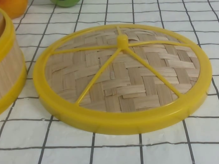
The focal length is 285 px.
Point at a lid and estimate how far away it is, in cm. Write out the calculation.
Position in the image: (122, 78)
Opposite edges: (33, 79), (211, 79)
Span in the image = 211 − 33 = 178 px
True span ≈ 21.6 cm
Distance = focal length × true span / span in the image = 285 × 21.6 / 178 = 34.6 cm
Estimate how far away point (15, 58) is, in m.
0.34
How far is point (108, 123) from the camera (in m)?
0.29
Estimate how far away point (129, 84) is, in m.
0.32
